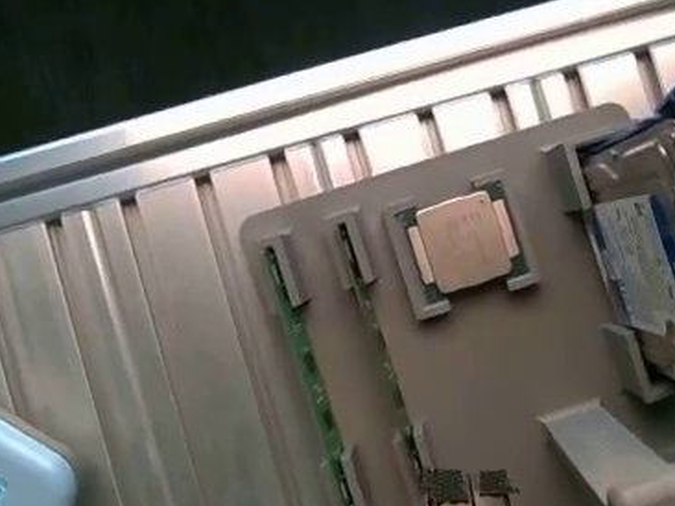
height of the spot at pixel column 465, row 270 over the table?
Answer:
It's 0.023 m up.
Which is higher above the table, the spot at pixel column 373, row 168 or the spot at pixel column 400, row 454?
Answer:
The spot at pixel column 400, row 454 is higher.
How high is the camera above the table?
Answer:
It's 0.379 m up.
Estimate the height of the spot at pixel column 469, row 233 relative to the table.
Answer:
It's 0.023 m up.
